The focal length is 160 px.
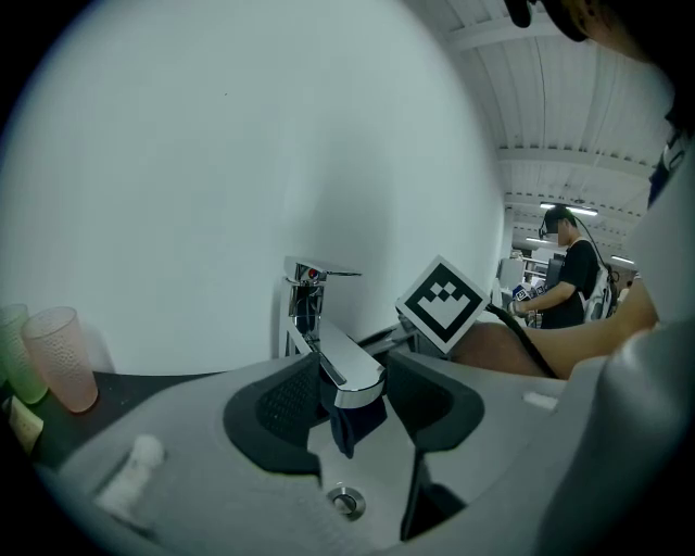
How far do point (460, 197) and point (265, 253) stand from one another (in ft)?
2.729

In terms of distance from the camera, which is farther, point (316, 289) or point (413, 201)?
point (413, 201)

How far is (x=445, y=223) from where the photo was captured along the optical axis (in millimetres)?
545

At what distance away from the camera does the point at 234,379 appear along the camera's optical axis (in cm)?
5.3

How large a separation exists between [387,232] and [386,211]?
0.047 m

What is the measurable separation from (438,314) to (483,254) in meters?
1.516

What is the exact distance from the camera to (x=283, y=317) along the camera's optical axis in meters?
0.173

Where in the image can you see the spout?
(351,369)

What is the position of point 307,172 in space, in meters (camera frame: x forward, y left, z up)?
(0.215, 0.062, 0.155)

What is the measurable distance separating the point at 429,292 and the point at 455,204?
0.675 metres

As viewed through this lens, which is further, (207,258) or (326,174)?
(326,174)

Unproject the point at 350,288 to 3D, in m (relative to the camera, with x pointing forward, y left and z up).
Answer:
(0.315, -0.001, -0.023)

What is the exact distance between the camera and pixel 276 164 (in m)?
0.185

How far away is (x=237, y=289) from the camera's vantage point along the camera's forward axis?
0.621ft

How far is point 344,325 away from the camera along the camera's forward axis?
1.064 ft

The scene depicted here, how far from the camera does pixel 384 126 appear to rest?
284 mm

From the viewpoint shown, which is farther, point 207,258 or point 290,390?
point 207,258

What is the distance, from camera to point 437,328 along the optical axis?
127 millimetres
